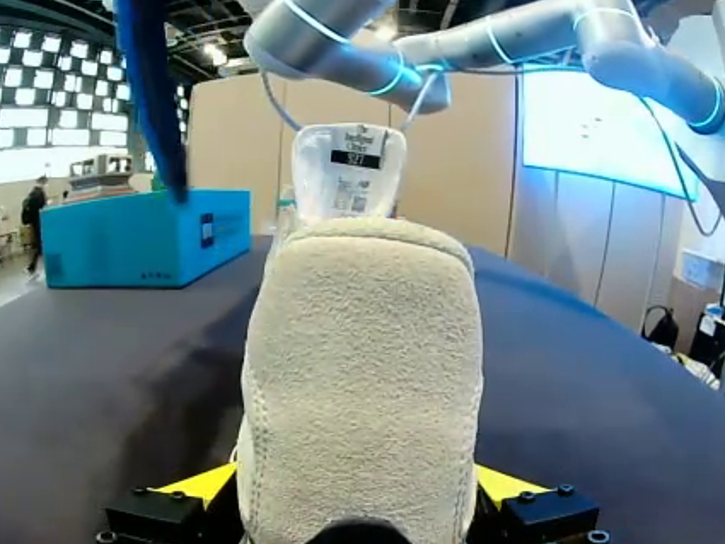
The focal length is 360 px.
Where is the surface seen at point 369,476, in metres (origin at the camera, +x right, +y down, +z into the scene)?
(0.002, 0.045, 0.071)

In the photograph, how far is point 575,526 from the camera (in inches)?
2.32

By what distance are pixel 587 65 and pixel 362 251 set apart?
21.82 inches

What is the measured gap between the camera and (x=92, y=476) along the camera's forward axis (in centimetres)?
12.2

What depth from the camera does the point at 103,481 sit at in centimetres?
12.1

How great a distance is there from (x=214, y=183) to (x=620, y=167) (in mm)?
2693

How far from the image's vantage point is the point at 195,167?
2563 millimetres

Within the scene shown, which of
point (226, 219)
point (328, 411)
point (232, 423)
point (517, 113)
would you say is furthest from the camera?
point (517, 113)

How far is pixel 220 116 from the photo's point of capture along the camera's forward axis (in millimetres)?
2456

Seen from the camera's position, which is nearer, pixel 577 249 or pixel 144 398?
pixel 144 398

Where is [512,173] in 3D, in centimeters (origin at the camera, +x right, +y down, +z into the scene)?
(94.1, -65.5, 210.1)

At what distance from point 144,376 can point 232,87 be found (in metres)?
2.776

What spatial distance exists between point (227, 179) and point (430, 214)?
1.500m

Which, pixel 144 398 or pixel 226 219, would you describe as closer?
pixel 144 398

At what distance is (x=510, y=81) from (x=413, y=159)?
2.855 feet

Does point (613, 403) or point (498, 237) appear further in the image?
point (498, 237)

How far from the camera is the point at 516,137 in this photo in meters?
2.046

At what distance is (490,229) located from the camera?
2.200m

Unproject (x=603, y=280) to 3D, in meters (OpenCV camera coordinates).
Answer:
(1.705, -0.008, 2.161)

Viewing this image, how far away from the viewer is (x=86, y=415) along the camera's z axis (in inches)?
6.68

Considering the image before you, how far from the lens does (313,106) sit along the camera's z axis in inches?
90.85

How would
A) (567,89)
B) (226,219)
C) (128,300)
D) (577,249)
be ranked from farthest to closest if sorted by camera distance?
(577,249), (567,89), (226,219), (128,300)

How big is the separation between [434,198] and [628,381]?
6.738ft
